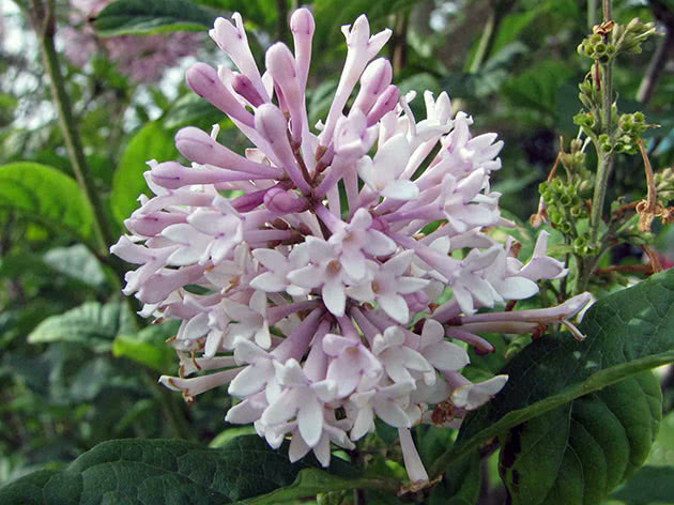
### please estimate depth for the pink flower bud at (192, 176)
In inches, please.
5.7

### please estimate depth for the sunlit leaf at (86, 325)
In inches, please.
10.6

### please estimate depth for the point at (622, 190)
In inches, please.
9.3

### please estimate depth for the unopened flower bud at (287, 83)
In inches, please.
5.8

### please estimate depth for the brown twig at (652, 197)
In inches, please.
5.9

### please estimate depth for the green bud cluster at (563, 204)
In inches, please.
6.1

